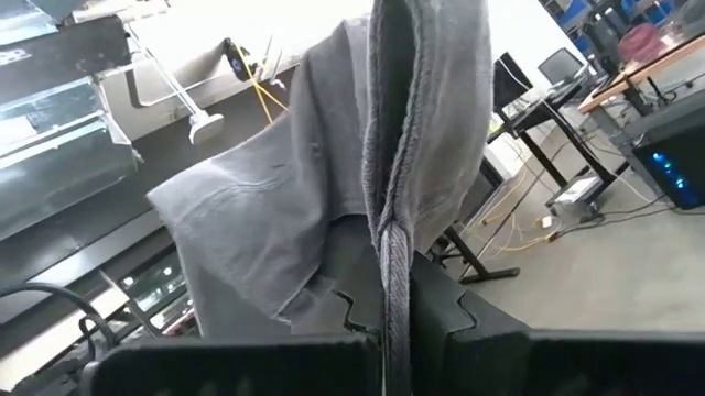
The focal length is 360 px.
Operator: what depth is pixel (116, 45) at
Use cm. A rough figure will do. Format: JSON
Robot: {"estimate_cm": 214}
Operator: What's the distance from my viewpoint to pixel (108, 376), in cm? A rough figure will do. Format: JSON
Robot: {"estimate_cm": 3}
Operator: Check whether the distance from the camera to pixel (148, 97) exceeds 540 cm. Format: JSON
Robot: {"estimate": false}
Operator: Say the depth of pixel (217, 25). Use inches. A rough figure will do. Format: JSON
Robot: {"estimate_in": 117}
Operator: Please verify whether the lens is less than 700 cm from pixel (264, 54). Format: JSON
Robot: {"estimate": true}
